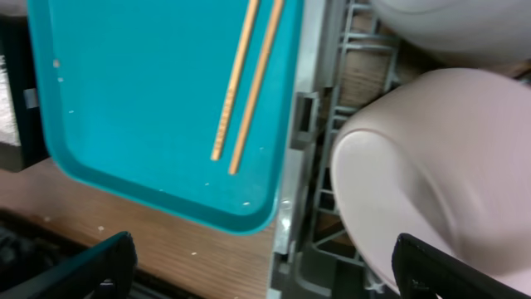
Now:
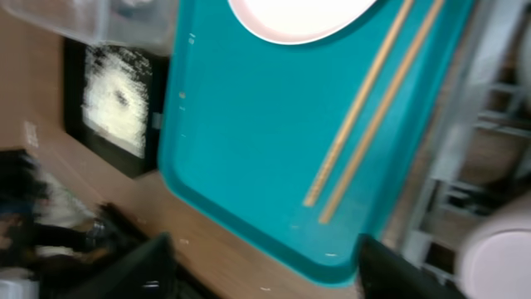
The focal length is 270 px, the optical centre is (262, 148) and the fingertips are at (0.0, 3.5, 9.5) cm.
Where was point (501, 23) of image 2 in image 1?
out of view
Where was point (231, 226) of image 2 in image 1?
[145, 199]
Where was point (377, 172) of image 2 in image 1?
[273, 111]
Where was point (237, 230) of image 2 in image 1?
[151, 202]
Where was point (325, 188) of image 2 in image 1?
[228, 137]
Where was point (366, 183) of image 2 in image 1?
[264, 125]
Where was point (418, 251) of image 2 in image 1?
[298, 170]
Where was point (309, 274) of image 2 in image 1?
[230, 227]
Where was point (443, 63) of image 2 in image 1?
out of view
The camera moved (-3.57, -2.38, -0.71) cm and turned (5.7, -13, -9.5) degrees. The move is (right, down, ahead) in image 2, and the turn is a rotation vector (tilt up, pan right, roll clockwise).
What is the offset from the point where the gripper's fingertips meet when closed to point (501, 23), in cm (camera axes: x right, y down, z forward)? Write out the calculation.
Same point in image 1: out of view, so can't triangulate
Depth by eye ≈ 14.1 cm
Right of the camera = (x − centre x) × depth / focal length = (501 − 262) × 14.1 / 270 = 12.5 cm
Down from the camera = (y − centre y) × depth / focal length = (23 − 148) × 14.1 / 270 = -6.5 cm
From the fingertips = (right, down, depth) − fingertips = (12.5, -6.5, 14.1) − (0.0, 3.5, 9.5) = (12.5, -10.0, 4.6) cm
Would the fingertips close on that exact spot? no
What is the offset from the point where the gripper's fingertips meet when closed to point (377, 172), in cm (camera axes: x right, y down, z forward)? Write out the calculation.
Same point in image 1: (273, 111)
Lens distortion: small
Corrected for the turn = (273, 111) rotated by (-5.7, 13, 9.5) degrees = (339, 145)
Disparity in x = 339 − 377 = -38 px
Pixels from centre = 339 − 262 = 77 px
Depth = (focal length × move right − pixels from centre × move ahead) / disparity = (270 × (-3.57) − 77 × (-0.71)) / (-38) = (-963.9 − (-54.67)) / (-38) = -909.23 / (-38) = 23.9 cm
Right of the camera = (x − centre x) × depth / focal length = (377 − 262) × 23.9 / 270 = 10.2 cm
Down from the camera = (y − centre y) × depth / focal length = (172 − 148) × 23.9 / 270 = 2.1 cm
From the fingertips = (right, down, depth) − fingertips = (10.2, 2.1, 23.9) − (0.0, 3.5, 9.5) = (10.2, -1.4, 14.4) cm
Would the fingertips close on that exact spot? no
